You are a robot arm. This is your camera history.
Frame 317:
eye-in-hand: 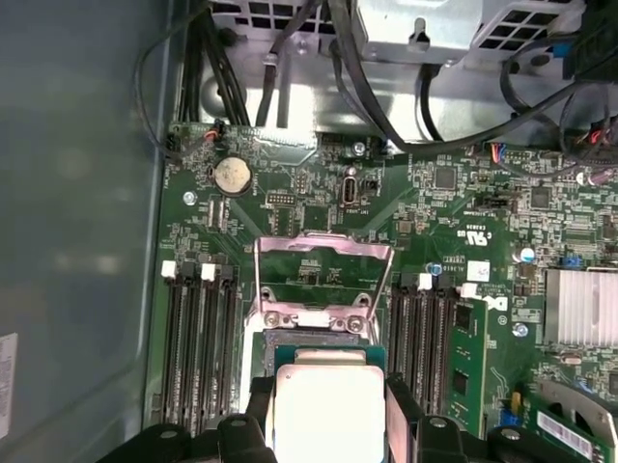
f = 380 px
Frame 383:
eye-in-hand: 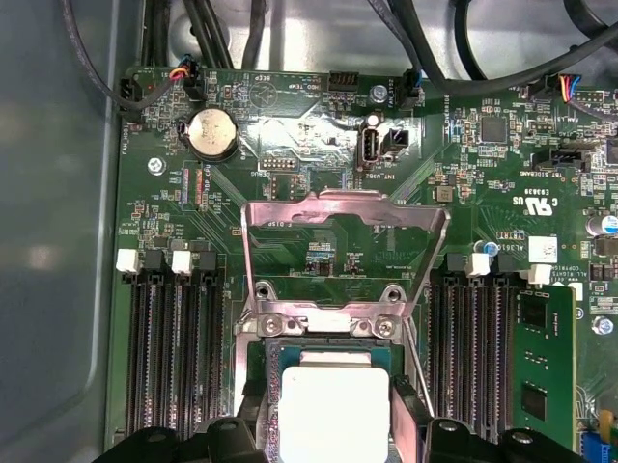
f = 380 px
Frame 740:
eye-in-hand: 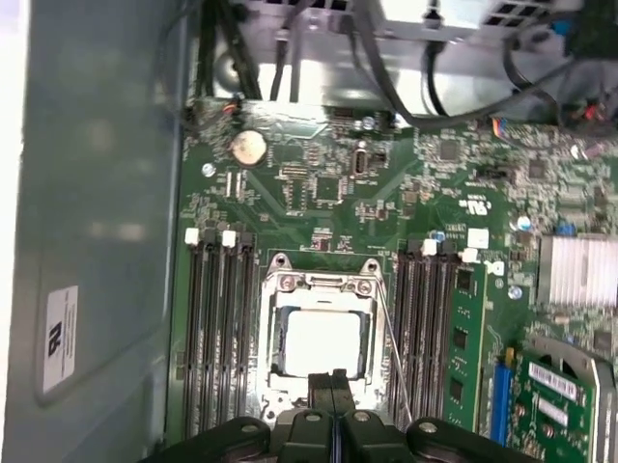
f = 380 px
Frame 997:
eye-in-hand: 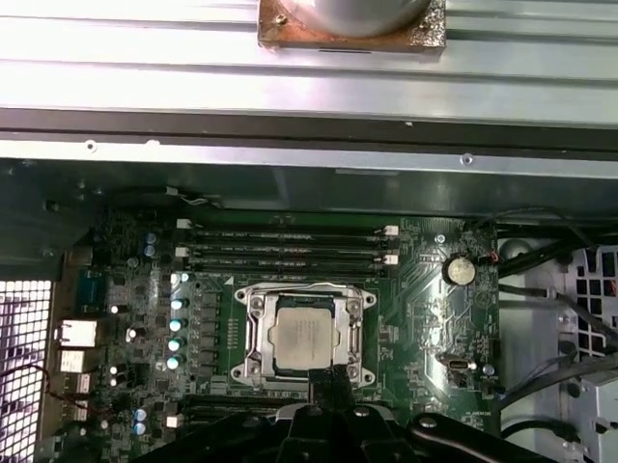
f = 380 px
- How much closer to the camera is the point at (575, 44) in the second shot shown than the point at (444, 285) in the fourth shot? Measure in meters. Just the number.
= 0.096
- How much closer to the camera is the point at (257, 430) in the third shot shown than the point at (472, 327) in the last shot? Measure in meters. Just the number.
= 0.175
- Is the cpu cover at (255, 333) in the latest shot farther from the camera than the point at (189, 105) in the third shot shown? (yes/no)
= yes
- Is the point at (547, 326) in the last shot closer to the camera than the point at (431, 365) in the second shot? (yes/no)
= no
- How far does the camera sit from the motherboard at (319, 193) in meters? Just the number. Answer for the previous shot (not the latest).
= 0.233
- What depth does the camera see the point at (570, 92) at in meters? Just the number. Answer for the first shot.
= 0.207
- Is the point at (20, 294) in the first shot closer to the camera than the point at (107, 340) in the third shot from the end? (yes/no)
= yes
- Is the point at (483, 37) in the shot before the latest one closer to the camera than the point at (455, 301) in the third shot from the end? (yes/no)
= no
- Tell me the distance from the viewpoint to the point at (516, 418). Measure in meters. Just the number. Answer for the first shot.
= 0.207
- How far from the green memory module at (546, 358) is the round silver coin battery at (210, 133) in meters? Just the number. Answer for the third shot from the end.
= 0.157
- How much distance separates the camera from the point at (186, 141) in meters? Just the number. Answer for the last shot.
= 0.139
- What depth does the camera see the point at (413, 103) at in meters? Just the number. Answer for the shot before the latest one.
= 0.249
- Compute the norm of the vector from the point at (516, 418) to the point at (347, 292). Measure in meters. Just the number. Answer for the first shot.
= 0.114
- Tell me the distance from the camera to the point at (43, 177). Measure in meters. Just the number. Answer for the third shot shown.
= 0.098
